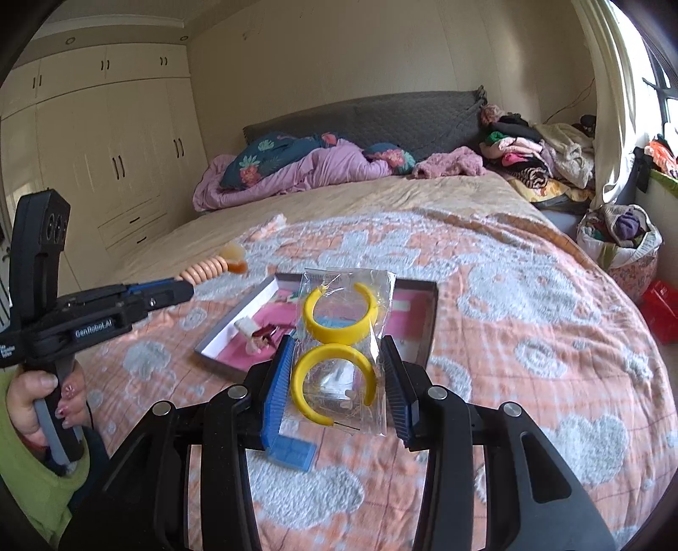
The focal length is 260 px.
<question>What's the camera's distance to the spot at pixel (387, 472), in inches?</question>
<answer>7.4 inches</answer>
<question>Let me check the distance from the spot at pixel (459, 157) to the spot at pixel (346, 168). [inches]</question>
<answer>27.1 inches</answer>
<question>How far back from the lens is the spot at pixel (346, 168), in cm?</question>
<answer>143.9 centimetres</answer>
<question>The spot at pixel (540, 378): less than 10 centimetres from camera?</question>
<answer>no</answer>
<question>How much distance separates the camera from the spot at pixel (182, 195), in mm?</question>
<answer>2321 millimetres</answer>
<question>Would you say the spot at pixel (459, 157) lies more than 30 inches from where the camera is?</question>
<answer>yes</answer>
